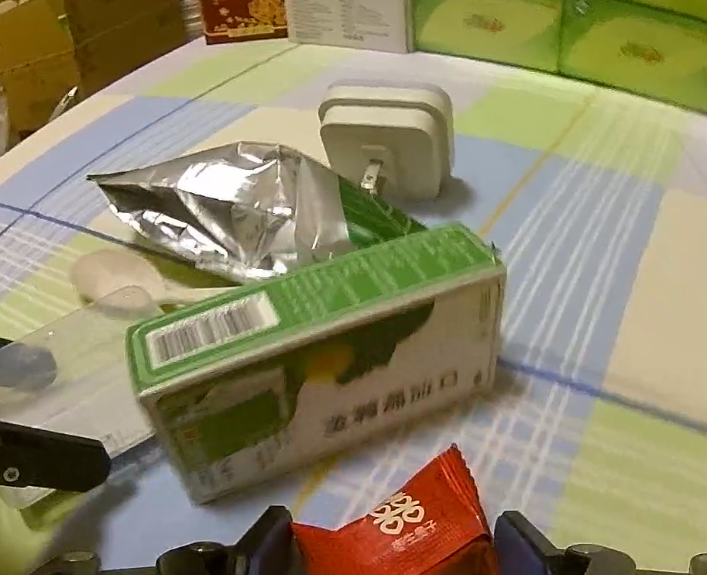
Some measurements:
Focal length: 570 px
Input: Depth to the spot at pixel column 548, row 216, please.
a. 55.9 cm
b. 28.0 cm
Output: b
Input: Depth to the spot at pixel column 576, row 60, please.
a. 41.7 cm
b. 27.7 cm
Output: a
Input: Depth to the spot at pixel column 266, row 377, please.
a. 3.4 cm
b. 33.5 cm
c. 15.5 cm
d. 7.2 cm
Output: c
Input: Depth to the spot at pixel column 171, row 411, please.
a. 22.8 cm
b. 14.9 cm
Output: b
